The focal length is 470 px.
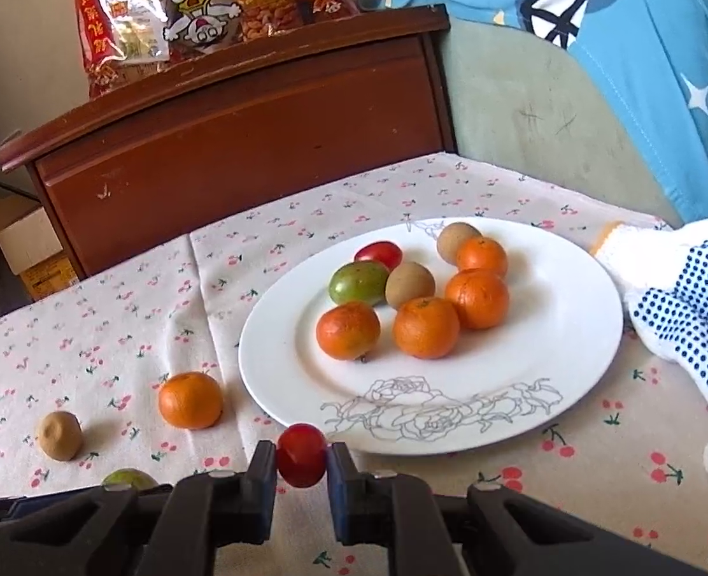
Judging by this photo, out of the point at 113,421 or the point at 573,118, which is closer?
the point at 113,421

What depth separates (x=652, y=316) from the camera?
0.196 m

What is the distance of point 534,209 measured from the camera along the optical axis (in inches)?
13.52

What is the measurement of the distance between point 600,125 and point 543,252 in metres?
0.113

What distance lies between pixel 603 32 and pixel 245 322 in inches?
11.92

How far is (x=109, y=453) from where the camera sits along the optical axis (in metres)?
0.210

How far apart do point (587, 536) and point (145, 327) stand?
0.310 m

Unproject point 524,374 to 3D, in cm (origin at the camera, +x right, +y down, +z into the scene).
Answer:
(7.4, 3.5, 19.3)

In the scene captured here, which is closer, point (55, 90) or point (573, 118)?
point (573, 118)

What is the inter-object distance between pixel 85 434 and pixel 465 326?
21.3 centimetres

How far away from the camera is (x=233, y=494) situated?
0.092 metres

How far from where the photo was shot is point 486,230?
0.302 m

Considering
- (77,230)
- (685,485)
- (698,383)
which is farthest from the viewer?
(77,230)

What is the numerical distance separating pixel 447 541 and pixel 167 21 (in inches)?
24.46

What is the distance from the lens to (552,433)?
169mm

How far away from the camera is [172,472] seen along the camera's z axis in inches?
7.62

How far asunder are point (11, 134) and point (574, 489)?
962mm

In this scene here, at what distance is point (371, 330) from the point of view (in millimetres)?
218

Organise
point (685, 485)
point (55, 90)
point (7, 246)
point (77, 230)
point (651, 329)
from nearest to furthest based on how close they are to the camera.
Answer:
point (685, 485)
point (651, 329)
point (77, 230)
point (7, 246)
point (55, 90)

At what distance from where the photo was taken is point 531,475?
6.15 inches

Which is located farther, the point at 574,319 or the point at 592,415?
the point at 574,319

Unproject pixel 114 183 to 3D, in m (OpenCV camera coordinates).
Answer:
(-0.239, -0.112, 0.431)

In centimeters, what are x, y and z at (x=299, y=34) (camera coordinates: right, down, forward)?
(-4.5, -24.5, 40.9)
